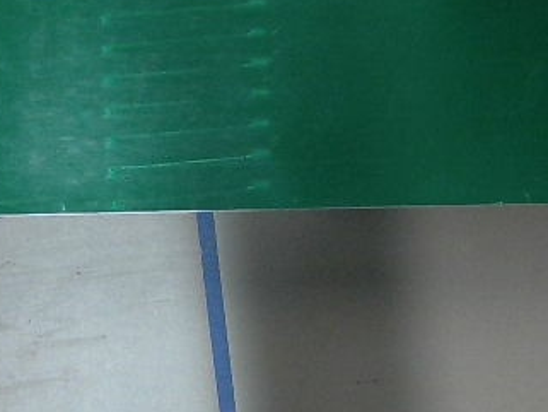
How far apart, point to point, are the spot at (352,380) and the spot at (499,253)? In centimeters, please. 12
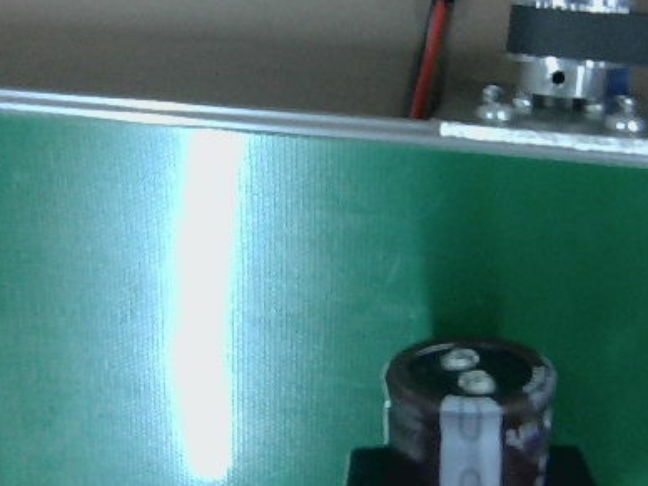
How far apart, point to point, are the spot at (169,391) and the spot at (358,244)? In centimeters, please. 6
